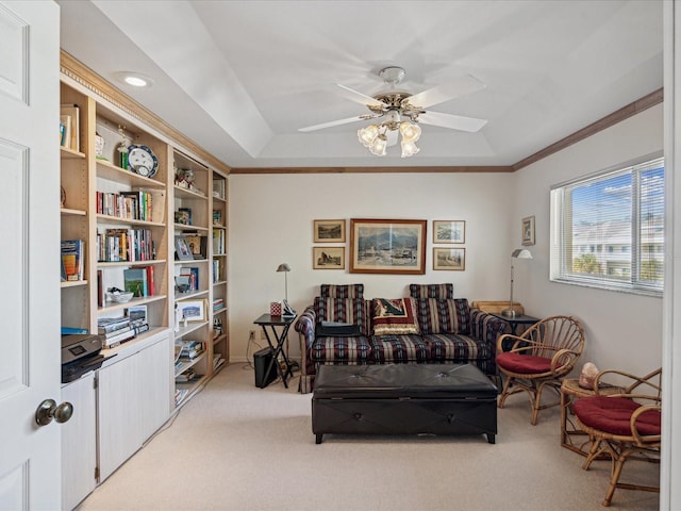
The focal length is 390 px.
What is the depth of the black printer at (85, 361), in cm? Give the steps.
Opposite edges: (70, 334), (70, 382)
True size ≈ 23.9 cm
Size in the image = 382 − 334 = 48 px
Distance from the camera = focal length × true size ÷ size in the image = 390 × 23.9 ÷ 48 = 194.2 cm
